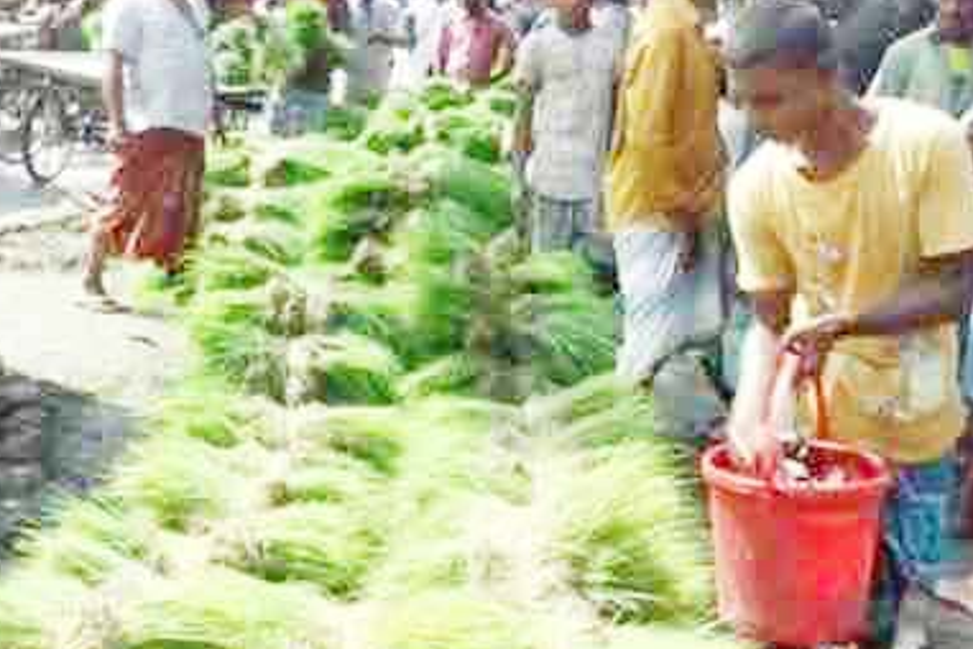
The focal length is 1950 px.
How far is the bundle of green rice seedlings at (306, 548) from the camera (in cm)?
432.0
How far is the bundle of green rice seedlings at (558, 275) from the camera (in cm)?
669.9
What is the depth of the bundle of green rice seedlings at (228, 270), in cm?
723.2
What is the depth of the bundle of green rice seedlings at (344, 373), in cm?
584.0
